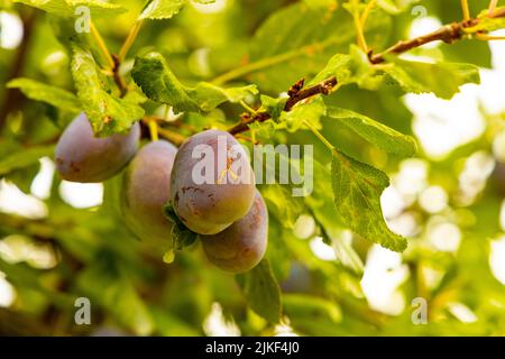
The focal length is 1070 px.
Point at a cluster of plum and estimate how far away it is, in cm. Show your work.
Pixel: (174, 185)
Opposite edges: (62, 136), (266, 232)
Span in pixels = sqrt((266 - 62)**2 + (232 - 136)**2) = 225 px
True span ~ 9.9 cm
Depth = focal length * true span / span in pixels = 1070 * 9.9 / 225 = 47.1 cm
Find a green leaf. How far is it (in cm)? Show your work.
Pixel: (178, 92)
Opposite edges: (131, 73), (255, 93)
Span in pixels = sqrt((255 - 131)**2 + (93 - 73)**2) = 126 px
True span ~ 5.2 cm
Depth = focal length * true span / span in pixels = 1070 * 5.2 / 126 = 44.2 cm
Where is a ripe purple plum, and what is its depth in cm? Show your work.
Pixel: (211, 182)
Opposite edges: (208, 233), (216, 130)
Span in pixels = sqrt((216 - 208)**2 + (233 - 130)**2) = 103 px
True span ~ 4.3 cm
Depth = focal length * true span / span in pixels = 1070 * 4.3 / 103 = 44.7 cm
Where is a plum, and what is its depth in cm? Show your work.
Pixel: (149, 192)
Opposite edges: (146, 241), (154, 141)
Span in pixels = sqrt((154 - 146)**2 + (241 - 141)**2) = 100 px
True span ~ 4.6 cm
Depth = focal length * true span / span in pixels = 1070 * 4.6 / 100 = 49.2 cm
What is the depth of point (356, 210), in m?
0.459
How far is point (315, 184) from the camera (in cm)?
52.2
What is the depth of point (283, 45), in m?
0.630
